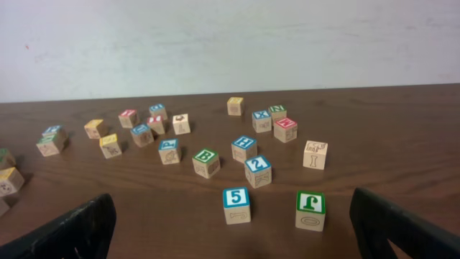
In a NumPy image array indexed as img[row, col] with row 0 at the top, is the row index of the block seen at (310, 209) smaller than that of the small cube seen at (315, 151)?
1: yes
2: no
2
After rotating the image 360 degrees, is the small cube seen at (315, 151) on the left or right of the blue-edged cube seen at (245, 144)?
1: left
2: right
2
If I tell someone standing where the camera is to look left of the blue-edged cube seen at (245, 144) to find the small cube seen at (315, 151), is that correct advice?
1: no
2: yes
1
